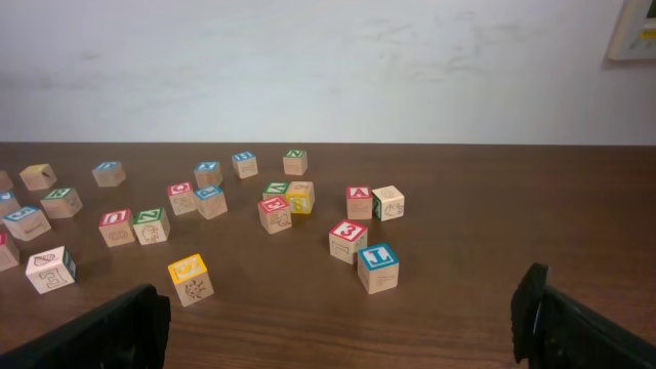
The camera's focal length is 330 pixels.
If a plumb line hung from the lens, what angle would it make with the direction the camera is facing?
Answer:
60°.
